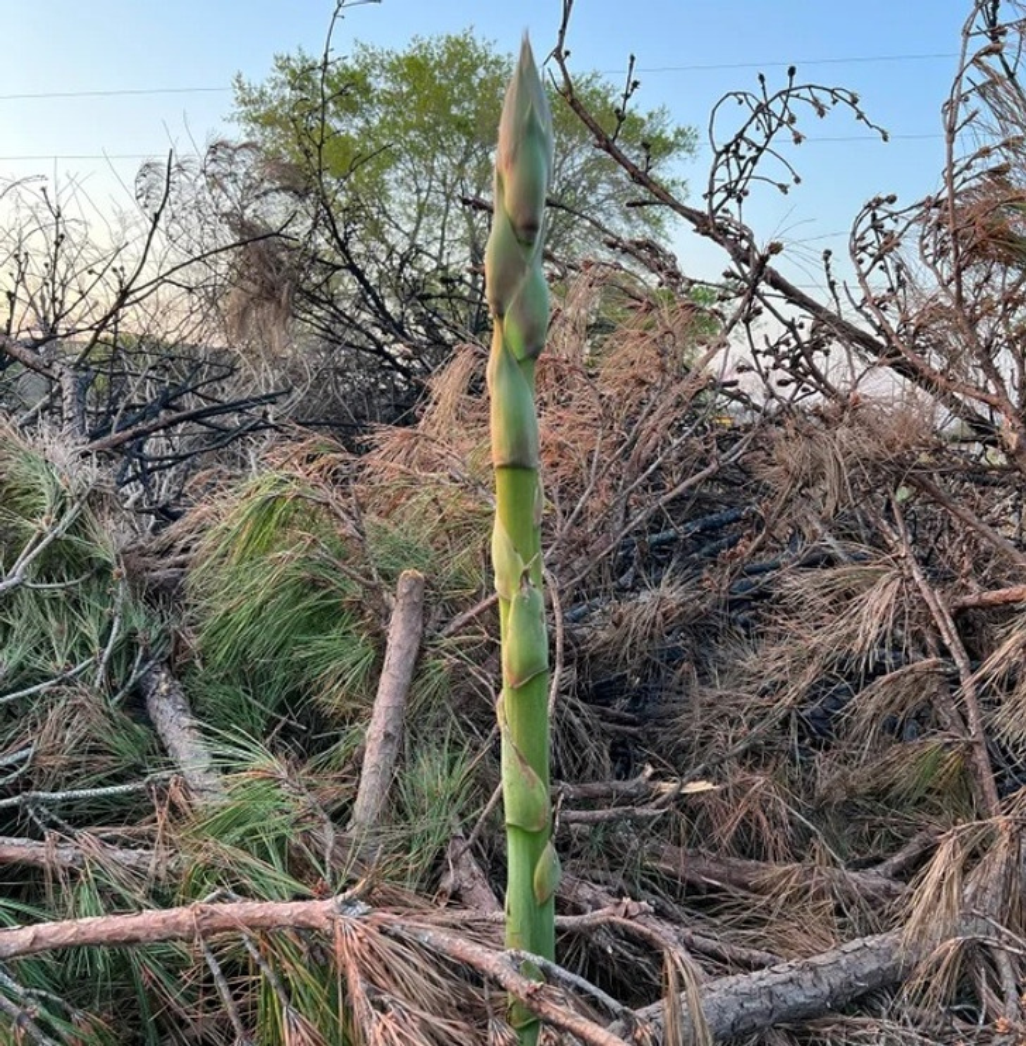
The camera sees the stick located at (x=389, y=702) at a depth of 48.7 inches.
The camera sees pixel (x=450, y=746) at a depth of 50.9 inches.
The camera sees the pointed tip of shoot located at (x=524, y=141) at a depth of 28.5 inches.
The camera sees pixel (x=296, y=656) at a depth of 52.5 inches.
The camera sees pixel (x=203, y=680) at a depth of 54.2 inches.
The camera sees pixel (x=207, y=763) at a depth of 47.7 inches.
